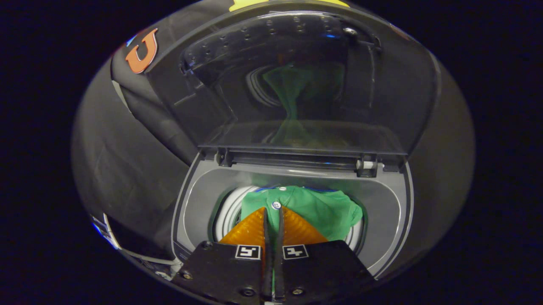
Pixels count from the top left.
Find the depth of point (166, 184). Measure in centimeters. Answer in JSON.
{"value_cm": 77.8}
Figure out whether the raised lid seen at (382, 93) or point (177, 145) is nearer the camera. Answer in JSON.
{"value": "raised lid seen at (382, 93)"}
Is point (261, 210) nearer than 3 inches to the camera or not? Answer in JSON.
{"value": false}
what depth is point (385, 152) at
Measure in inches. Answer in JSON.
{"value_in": 5.7}
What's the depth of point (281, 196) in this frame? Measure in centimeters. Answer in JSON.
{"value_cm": 14.4}
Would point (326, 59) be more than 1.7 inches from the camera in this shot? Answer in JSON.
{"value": true}
